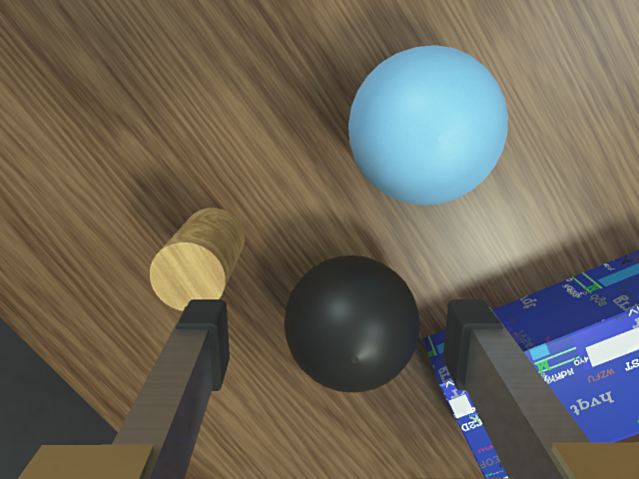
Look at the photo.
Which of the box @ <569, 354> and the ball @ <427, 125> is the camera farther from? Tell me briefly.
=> The farther one is the box.
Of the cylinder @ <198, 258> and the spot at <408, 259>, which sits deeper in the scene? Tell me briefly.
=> It's the spot at <408, 259>.
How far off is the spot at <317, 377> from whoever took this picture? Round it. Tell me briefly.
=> About 9 inches.
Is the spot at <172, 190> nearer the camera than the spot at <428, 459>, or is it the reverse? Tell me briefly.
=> Pretty sure it's the spot at <172, 190>.
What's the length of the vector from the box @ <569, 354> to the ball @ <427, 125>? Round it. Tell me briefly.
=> roughly 5 inches
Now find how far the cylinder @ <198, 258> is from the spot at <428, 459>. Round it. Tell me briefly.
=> Estimated: 8 inches.
